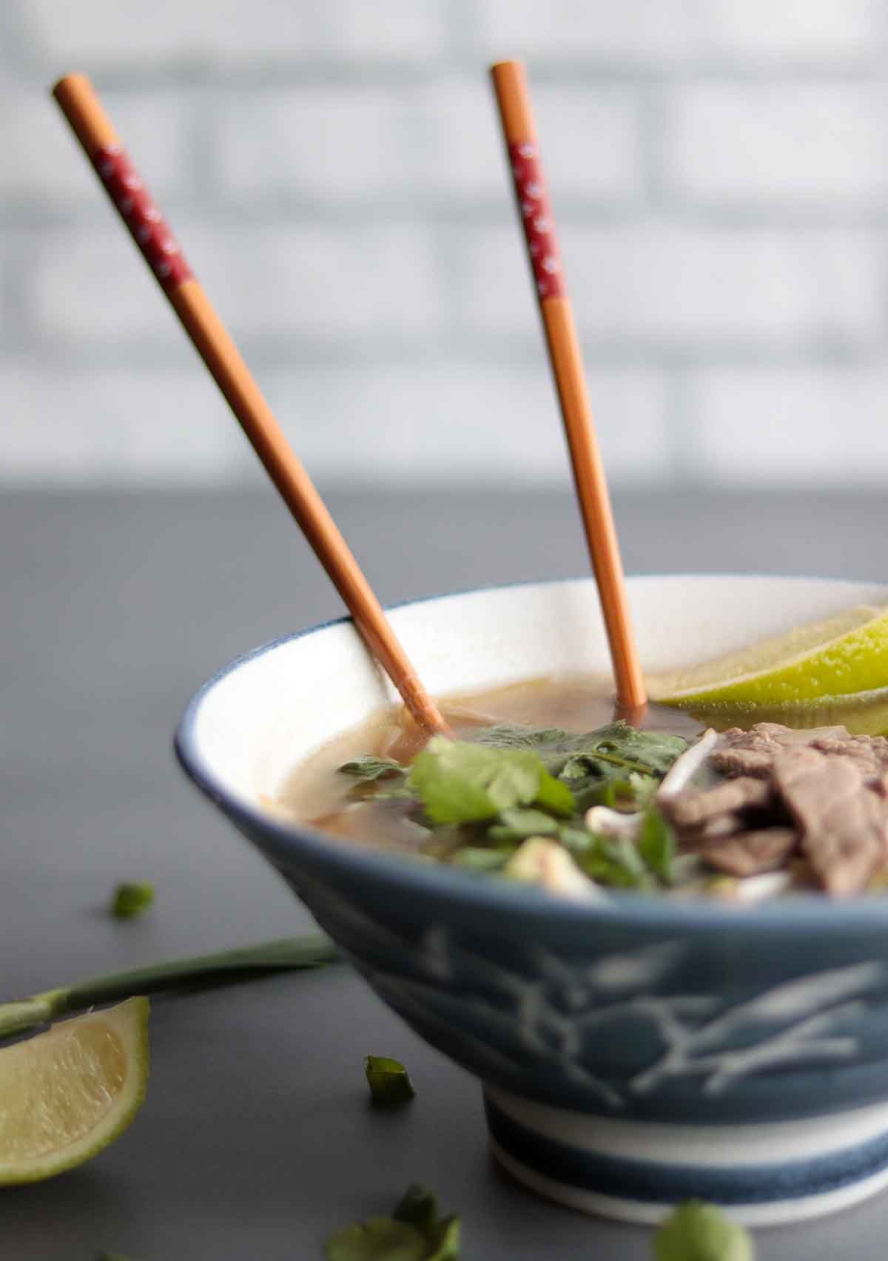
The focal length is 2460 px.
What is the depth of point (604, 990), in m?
0.400
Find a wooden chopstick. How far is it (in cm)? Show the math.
Position in the image: (240, 387)
Edges: (64, 80), (436, 731)
Size in pixels = √((436 − 64)² + (731 − 80)²) = 750 px
Real size ≈ 15.5 cm
Depth = focal length × real size ÷ size in pixels = 2460 × 15.5 ÷ 750 = 50.8 cm
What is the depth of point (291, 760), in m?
0.516
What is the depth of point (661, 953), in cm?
39.0
